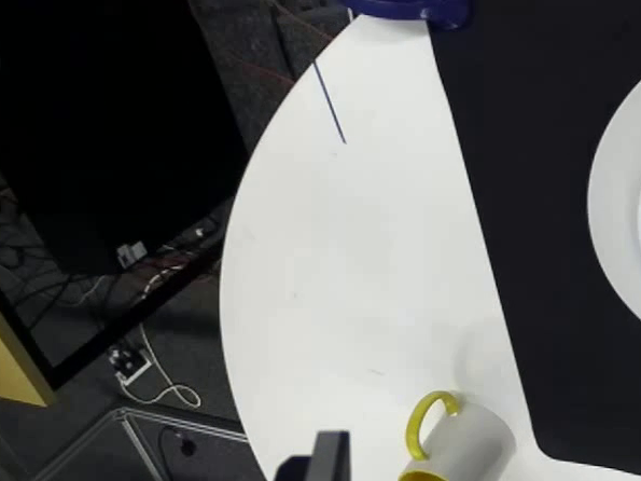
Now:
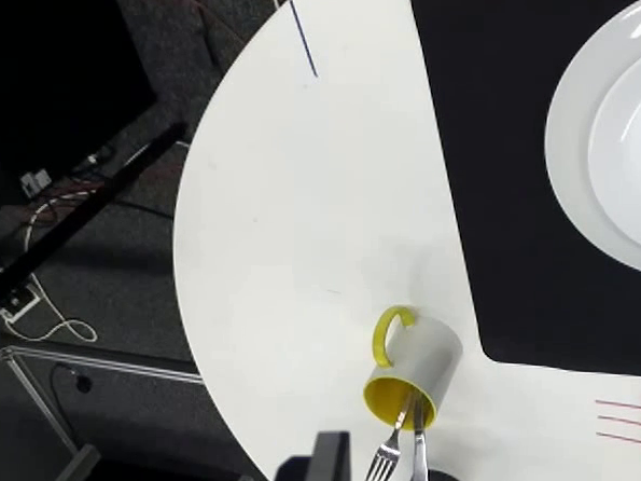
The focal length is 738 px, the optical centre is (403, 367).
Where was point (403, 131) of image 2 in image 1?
[437, 200]
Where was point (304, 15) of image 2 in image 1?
[329, 77]
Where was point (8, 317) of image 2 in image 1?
[122, 380]
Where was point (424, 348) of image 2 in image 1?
[469, 440]
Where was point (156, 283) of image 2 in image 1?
hidden
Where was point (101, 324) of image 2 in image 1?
[205, 390]
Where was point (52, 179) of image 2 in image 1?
[149, 251]
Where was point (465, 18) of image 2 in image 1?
[496, 74]
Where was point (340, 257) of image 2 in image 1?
[381, 335]
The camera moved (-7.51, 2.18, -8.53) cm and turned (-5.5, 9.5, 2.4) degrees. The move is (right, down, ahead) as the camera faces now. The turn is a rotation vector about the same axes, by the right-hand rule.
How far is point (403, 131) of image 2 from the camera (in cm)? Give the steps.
In image 1: (437, 200)
Lens distortion: small
With the camera's turn undone = (437, 200) rotated by (5.5, -9.5, -2.4) degrees = (305, 123)
Disparity in x = 305 - 403 = -98 px
Pixels from centre = 305 - 403 = -98 px
Depth = (focal length × move right - pixels from centre × move ahead) / disparity = (738 × (-7.51) - (-98) × (-8.53)) / (-98) = (-5542.38 - 835.94) / (-98) = -6378.32 / (-98) = 65.1 cm
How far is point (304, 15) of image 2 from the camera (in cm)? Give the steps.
In image 1: (329, 77)
Lens distortion: small
With the camera's turn undone = (329, 77) rotated by (5.5, -9.5, -2.4) degrees = (181, -14)
Disparity in x = 181 - 304 = -123 px
Pixels from centre = 181 - 403 = -222 px
Depth = (focal length × move right - pixels from centre × move ahead) / disparity = (738 × (-7.51) - (-222) × (-8.53)) / (-123) = (-5542.38 - 1893.66) / (-123) = -7436.04 / (-123) = 60.5 cm
